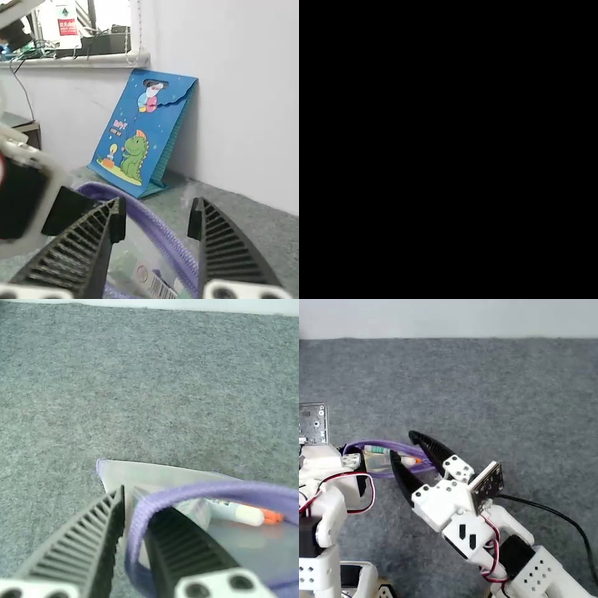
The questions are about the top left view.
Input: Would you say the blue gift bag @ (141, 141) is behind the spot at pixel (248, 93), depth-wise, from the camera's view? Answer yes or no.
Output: yes
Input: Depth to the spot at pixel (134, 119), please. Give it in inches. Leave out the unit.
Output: 25.1
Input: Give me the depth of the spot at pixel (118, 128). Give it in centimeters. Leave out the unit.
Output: 67.0
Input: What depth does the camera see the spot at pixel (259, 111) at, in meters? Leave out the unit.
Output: 0.486
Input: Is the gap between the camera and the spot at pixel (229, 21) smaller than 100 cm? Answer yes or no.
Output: yes
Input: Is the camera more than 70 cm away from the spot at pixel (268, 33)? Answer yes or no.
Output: no
